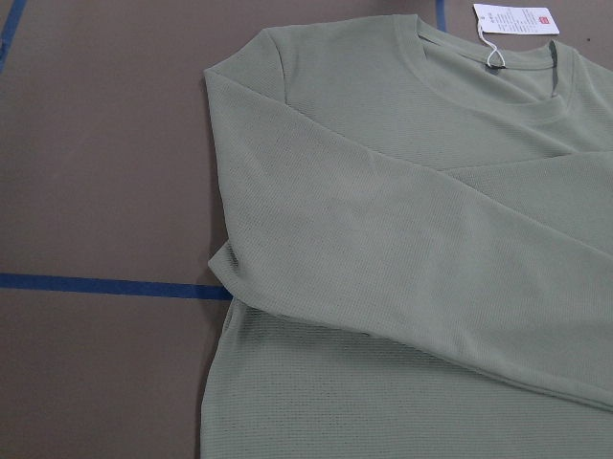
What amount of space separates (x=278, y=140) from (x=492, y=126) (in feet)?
0.692

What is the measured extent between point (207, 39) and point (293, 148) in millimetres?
135

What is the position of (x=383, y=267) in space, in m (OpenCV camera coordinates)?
(0.059, 0.027, 0.342)

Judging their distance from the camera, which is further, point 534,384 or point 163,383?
point 534,384

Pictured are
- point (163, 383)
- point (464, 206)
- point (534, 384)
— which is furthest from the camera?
point (464, 206)

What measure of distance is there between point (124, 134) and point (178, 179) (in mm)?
58

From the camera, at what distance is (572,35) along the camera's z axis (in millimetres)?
509

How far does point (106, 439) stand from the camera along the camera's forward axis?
0.881 ft

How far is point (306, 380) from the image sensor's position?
30.0cm

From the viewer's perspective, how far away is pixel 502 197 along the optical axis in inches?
15.53

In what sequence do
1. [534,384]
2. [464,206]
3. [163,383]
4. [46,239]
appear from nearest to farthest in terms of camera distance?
[163,383] → [46,239] → [534,384] → [464,206]

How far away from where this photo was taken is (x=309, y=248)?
1.114ft

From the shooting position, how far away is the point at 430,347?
1.063 ft

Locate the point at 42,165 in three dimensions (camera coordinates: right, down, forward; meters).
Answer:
(-0.196, -0.049, 0.330)

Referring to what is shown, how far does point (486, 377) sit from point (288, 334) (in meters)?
0.149

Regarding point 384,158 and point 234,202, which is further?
point 384,158

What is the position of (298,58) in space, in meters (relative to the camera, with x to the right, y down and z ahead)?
(-0.008, -0.163, 0.417)

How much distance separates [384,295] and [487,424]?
113mm

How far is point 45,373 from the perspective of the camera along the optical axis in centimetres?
27.6

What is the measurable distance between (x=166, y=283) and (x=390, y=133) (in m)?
0.232

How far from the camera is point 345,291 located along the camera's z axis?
1.075 feet

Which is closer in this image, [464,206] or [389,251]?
[389,251]

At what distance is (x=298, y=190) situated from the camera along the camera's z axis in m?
0.360
